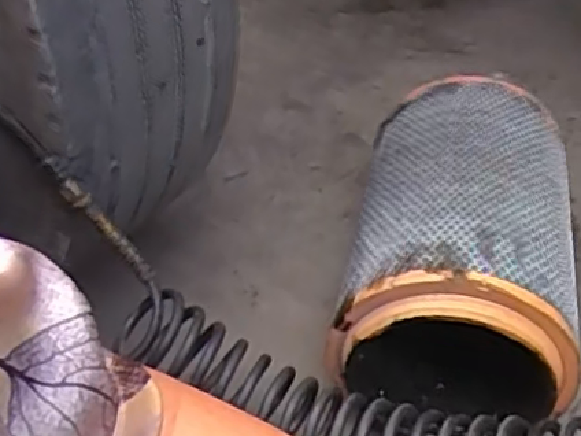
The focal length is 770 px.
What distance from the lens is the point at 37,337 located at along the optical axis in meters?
0.318

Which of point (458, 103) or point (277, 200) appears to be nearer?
point (458, 103)

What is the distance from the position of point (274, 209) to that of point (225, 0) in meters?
0.542

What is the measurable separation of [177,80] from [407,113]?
0.395m

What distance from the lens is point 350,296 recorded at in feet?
2.752

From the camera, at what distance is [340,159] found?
1.431 metres

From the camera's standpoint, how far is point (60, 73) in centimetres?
70.6

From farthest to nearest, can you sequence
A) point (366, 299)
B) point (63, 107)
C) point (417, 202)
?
point (417, 202) > point (366, 299) > point (63, 107)

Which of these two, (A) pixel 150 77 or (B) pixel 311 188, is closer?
(A) pixel 150 77

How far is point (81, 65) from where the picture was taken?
2.329 feet

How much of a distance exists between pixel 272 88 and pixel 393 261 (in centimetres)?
96.4

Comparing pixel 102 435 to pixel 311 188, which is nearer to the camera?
pixel 102 435

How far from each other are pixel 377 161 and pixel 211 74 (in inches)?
11.34

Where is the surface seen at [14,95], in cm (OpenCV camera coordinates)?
(-25.0, -11.2, 72.7)

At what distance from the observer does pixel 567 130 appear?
1.450 metres

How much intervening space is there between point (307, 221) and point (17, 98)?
696 mm

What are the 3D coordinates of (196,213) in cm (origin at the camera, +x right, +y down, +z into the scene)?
(-15.3, -0.8, 129.5)

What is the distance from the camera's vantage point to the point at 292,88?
169.4 centimetres

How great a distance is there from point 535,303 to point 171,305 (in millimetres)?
389

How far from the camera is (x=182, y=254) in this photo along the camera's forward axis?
4.035 feet

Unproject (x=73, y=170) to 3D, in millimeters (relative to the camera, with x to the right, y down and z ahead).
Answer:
(-215, -47, 791)

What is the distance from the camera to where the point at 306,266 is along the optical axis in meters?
1.256

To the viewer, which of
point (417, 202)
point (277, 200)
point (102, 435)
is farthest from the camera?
point (277, 200)
